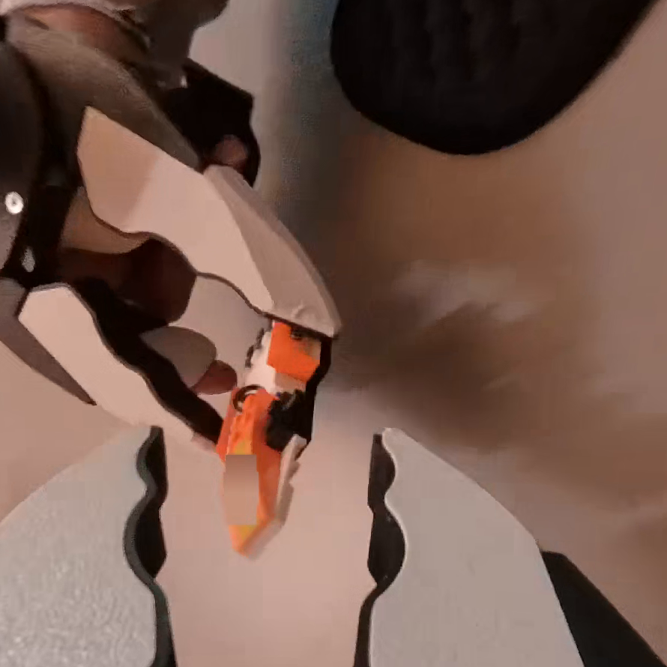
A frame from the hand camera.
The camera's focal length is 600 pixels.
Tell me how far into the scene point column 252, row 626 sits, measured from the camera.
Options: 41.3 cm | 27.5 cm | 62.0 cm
27.5 cm
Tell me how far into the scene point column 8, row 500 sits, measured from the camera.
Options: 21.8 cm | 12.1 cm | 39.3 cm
39.3 cm
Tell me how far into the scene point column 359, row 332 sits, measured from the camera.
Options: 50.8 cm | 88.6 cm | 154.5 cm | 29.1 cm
29.1 cm
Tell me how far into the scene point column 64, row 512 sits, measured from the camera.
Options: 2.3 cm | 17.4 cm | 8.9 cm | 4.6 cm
8.9 cm
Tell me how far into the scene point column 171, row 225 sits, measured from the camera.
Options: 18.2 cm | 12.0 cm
18.2 cm
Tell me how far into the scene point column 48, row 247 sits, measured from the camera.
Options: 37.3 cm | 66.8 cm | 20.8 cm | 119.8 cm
20.8 cm
